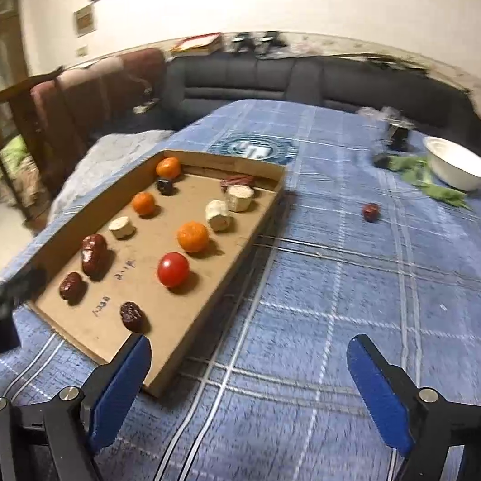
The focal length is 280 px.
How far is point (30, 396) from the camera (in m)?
0.16
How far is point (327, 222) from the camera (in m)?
0.32
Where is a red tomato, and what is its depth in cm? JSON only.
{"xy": [173, 269], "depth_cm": 23.4}
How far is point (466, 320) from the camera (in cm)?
21.3
